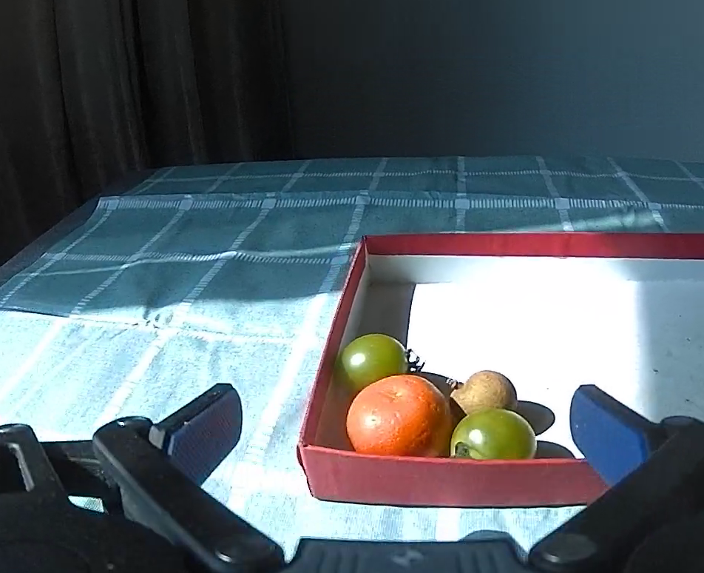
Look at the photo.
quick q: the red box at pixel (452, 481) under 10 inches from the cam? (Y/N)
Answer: Y
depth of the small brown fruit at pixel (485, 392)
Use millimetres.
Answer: 232 millimetres
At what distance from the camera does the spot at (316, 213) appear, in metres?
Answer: 0.494 metres
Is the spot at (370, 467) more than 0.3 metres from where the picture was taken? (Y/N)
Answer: N
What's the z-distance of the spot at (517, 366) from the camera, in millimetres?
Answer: 282 millimetres
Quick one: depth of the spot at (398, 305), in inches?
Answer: 13.5 inches
